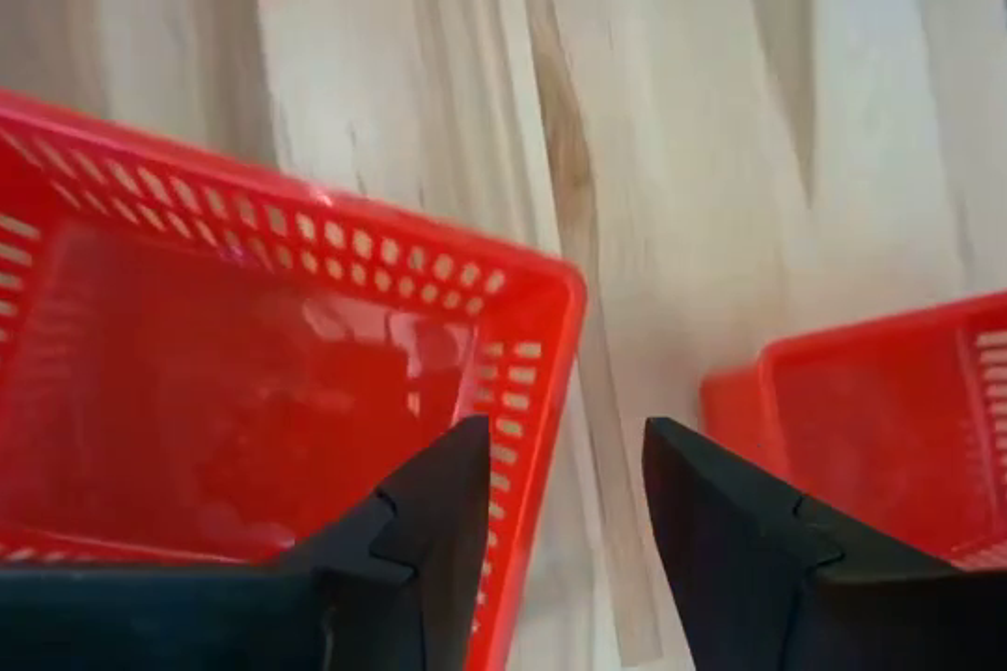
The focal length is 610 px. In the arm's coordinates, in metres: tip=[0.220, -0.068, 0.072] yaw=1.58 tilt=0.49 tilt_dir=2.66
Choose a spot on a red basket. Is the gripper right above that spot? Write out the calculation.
Red basket: at (241, 373)
Spot straight below the gripper: (534, 434)
Gap right in the image ≈ -0.074 m
Gap up in the image ≈ 0.015 m
Image right, in the arm's axes = (cos(yaw), sin(yaw)) = (cos(1.58), sin(1.58)) = (-0.009, 1.000)
Image up, in the arm's axes = (-sin(yaw), cos(yaw)) = (-1.000, -0.009)
Move = gap right × image right + gap up × image up = -0.074 × (-0.009, 1.000) + 0.015 × (-1.000, -0.009) = (-0.014, -0.074) m
New position = tip + move = (0.220, -0.068) + (-0.014, -0.074) = (0.206, -0.142) m
Length of the move = √((-0.014)² + (-0.074)²) = 0.075 m
Lined up (within 0.02 m)? 0.075 ≥ 0.02, so no
